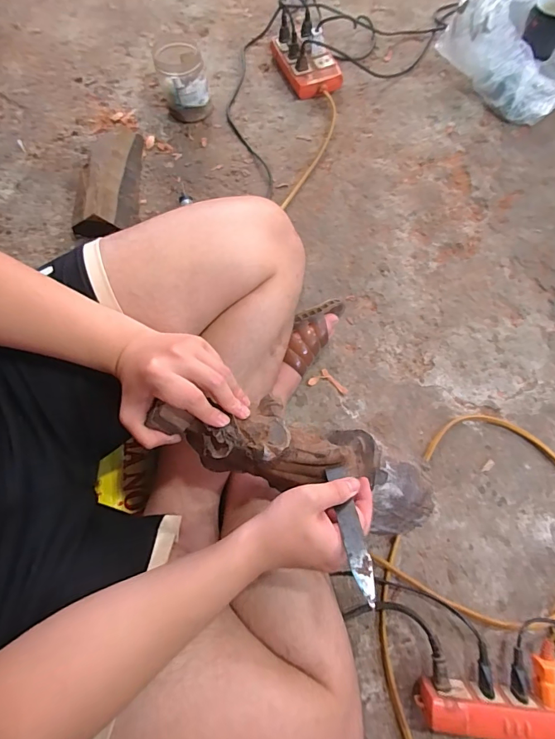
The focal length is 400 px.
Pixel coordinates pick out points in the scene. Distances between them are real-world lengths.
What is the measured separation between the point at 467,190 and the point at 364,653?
793 mm

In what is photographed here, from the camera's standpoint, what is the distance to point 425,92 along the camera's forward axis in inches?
30.73

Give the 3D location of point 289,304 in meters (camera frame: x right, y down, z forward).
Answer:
(0.017, -0.085, 0.495)

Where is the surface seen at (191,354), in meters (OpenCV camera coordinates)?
(-0.079, -0.018, 0.385)

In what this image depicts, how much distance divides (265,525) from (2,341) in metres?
0.295

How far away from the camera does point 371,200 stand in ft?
2.398

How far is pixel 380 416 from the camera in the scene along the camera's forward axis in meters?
0.633

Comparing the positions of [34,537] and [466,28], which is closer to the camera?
[34,537]

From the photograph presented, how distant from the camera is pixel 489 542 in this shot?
1.861 feet

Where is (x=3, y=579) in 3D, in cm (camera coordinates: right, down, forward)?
(-23.1, 17.6, 38.0)

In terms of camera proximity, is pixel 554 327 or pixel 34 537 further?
pixel 554 327

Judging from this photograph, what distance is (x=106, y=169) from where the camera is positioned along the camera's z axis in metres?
0.699

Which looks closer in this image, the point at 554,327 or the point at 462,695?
the point at 462,695

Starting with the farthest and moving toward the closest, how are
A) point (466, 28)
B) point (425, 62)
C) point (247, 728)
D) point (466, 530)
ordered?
point (425, 62), point (466, 28), point (466, 530), point (247, 728)

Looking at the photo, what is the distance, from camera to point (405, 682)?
0.538 meters

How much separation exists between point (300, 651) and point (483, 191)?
795 mm

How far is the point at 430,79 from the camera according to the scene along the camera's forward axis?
2.594ft

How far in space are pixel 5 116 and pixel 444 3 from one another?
1002 millimetres

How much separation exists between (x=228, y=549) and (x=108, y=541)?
0.158 meters

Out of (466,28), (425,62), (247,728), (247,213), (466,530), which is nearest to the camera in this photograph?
(247,728)

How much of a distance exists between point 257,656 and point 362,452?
22.4 centimetres

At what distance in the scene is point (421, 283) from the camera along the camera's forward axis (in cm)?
68.6

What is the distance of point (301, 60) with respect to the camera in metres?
0.769
